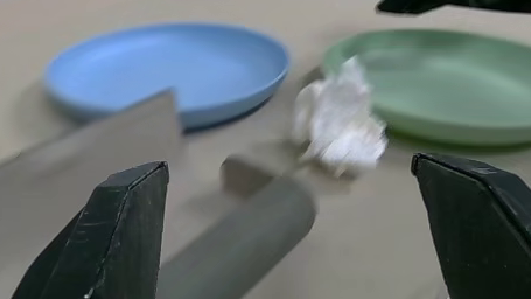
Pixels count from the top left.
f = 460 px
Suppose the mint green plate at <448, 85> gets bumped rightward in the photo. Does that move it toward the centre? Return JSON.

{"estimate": "no"}

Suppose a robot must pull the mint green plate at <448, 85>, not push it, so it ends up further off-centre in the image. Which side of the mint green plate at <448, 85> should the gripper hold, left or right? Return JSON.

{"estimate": "right"}

